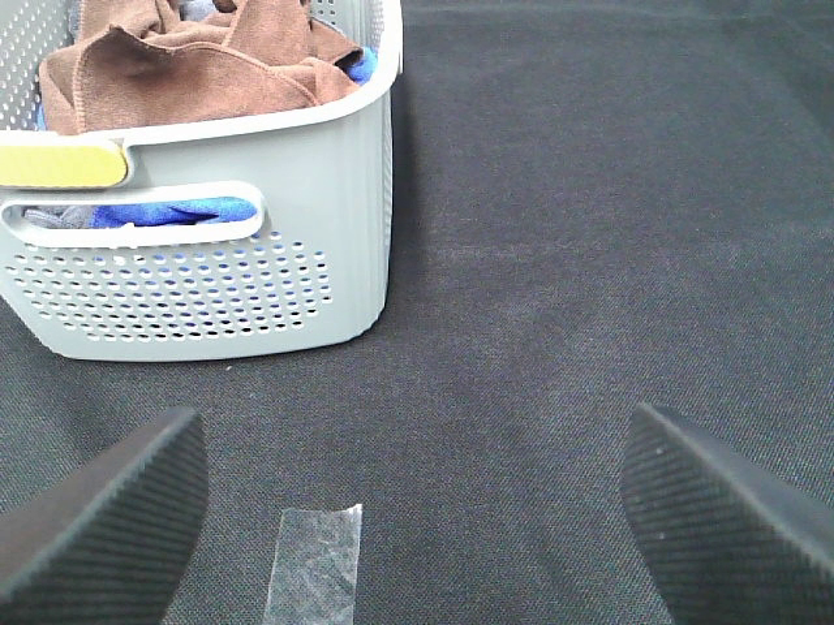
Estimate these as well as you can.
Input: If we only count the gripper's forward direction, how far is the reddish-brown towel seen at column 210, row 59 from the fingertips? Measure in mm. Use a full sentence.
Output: The reddish-brown towel seen at column 210, row 59 lies ahead of the gripper tips, along the gripper axis, by 379 mm.
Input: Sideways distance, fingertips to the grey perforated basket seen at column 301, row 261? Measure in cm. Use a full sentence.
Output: Centering the tool tip on the grey perforated basket seen at column 301, row 261 calls for a sideways translation of 5.9 cm left.
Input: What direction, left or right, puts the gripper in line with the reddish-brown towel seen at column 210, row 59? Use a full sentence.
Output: With respect to the fingers, the reddish-brown towel seen at column 210, row 59 is located on the left.
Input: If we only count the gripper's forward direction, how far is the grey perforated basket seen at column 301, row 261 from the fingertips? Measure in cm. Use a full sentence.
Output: The gripper's remaining advance to be level with the grey perforated basket seen at column 301, row 261 is 23.5 cm.
